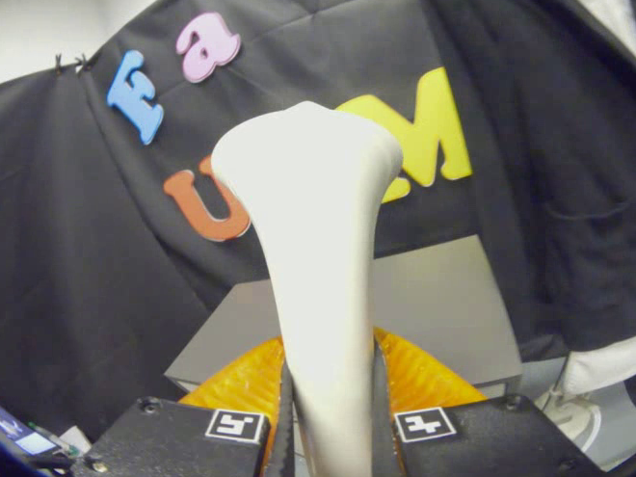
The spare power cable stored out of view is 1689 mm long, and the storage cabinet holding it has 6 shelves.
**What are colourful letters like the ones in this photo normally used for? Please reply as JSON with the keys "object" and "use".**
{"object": "colourful letters", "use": "spelling out words for decoration or learning"}

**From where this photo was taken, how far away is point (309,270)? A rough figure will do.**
0.11m

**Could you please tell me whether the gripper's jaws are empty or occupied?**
Occupied

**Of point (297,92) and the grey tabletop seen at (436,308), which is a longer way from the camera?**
Point (297,92)

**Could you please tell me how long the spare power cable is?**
The spare power cable is 1689 mm long.

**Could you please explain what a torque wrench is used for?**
A torque wrench is used to tighten a bolt or nut to a specific torque.

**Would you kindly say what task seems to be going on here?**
A gripper seems to be holding up a smooth white object with a flared top.

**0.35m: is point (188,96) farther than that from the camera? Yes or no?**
Yes

